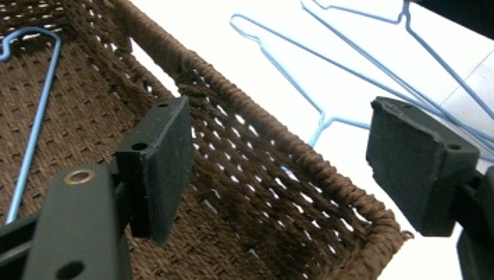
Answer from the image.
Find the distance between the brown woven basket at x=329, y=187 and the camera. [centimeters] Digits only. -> 13.1
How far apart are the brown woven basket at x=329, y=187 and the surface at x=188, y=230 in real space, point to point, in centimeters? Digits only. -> 12.9
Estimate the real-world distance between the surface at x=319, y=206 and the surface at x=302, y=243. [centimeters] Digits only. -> 3.2
